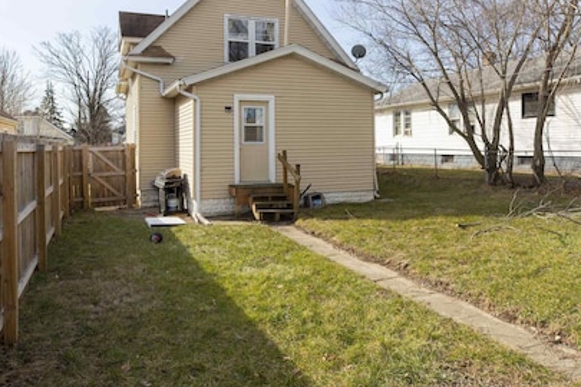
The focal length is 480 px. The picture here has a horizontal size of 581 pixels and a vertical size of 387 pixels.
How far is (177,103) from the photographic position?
42.1 feet

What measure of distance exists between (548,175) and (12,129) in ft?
73.3

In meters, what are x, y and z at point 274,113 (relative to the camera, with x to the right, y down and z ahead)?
(-0.37, -1.90, 11.19)

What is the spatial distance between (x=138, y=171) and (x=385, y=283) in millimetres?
9524

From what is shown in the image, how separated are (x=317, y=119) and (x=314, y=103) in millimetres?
394

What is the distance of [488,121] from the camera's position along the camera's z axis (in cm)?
2133

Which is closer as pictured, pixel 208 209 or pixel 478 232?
pixel 478 232

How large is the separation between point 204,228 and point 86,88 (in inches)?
1485

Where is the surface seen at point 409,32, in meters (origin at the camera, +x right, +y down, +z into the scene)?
(3.62, -4.92, 14.15)

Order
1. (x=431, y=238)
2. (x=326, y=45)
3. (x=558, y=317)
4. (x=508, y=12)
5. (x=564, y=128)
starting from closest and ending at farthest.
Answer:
(x=558, y=317) → (x=431, y=238) → (x=508, y=12) → (x=326, y=45) → (x=564, y=128)

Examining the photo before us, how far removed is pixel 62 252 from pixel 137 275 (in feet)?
6.43

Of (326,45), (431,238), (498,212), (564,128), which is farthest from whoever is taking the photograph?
(564,128)

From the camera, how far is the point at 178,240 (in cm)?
840

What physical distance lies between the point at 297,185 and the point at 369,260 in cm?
373

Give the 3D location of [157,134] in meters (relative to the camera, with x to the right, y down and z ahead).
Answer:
(-3.71, -1.68, 13.19)

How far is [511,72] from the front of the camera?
1401 centimetres

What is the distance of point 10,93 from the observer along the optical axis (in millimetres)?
44302

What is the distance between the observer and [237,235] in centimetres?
860

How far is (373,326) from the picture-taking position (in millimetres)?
4363

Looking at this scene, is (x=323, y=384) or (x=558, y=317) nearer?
(x=323, y=384)

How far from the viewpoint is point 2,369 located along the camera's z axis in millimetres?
3650

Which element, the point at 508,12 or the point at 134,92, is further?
the point at 134,92

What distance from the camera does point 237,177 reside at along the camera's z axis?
1109 centimetres
